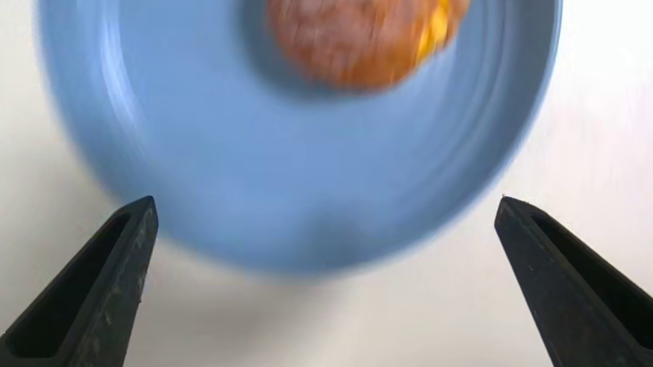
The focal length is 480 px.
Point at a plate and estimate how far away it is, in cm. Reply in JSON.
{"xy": [202, 174], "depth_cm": 22.1}
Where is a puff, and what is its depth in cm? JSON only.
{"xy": [359, 18], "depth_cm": 15.8}
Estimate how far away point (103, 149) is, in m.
0.208
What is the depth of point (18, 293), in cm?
26.0
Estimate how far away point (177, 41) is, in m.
0.213
